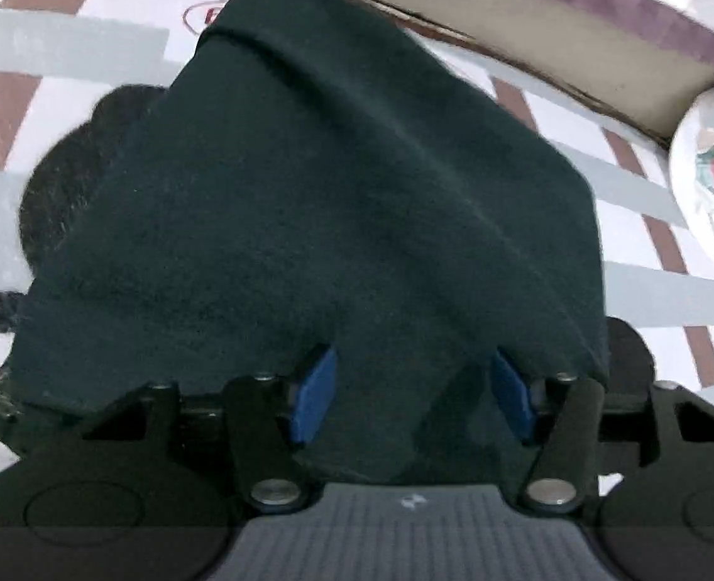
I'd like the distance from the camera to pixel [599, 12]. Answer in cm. Roughly 36.1cm from the viewpoint.
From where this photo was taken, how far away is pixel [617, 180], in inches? Depth: 17.1in.
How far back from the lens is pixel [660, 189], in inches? That's 19.1in.
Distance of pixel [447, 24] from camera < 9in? No
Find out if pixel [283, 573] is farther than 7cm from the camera No
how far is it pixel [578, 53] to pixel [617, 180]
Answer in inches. Just about 6.0in.
